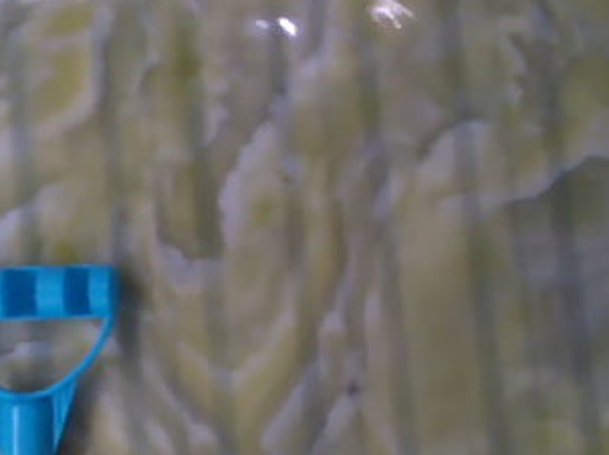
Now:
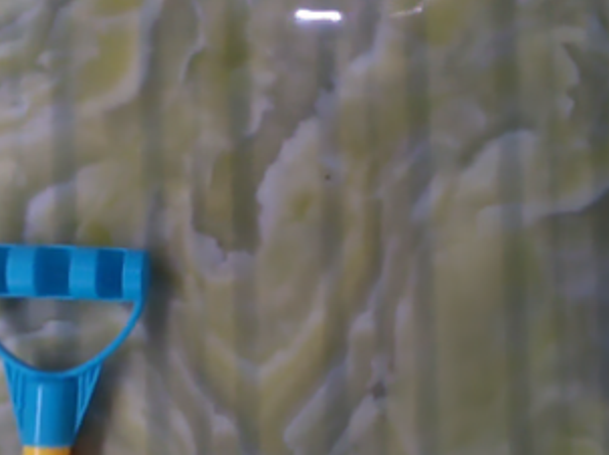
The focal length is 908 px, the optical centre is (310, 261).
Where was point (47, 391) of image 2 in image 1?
[22, 412]
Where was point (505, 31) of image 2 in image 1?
[450, 25]
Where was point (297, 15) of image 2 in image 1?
[245, 23]
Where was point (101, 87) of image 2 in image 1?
[57, 108]
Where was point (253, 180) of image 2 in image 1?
[213, 188]
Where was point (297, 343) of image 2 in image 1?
[268, 346]
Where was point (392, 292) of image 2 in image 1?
[358, 289]
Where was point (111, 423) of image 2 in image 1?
[90, 440]
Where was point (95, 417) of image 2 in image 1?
[73, 435]
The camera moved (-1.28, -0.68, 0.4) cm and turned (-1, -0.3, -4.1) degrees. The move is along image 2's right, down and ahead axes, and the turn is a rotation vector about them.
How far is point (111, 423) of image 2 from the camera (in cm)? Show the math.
In image 1: (90, 440)
Lens distortion: small
With the camera's turn undone = (90, 440) rotated by (1, 0.3, 4.1) degrees = (84, 407)
Parallax in x = 84 - 111 = -27 px
Pixels from centre = 84 - 310 = -226 px
Depth = (focal length × move right - pixels from centre × move ahead) / parallax = (908 × (-1.28) - (-226) × 0.4) / (-27) = (-1162.24 - (-90.4)) / (-27) = -1071.84 / (-27) = 39.7 cm
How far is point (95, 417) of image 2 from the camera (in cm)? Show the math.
In image 1: (73, 435)
Lens distortion: small
With the camera's turn undone = (73, 435) rotated by (1, 0.3, 4.1) degrees = (68, 401)
Parallax in x = 68 - 95 = -27 px
Pixels from centre = 68 - 310 = -242 px
Depth = (focal length × move right - pixels from centre × move ahead) / parallax = (908 × (-1.28) - (-242) × 0.4) / (-27) = (-1162.24 - (-96.8)) / (-27) = -1065.44 / (-27) = 39.5 cm
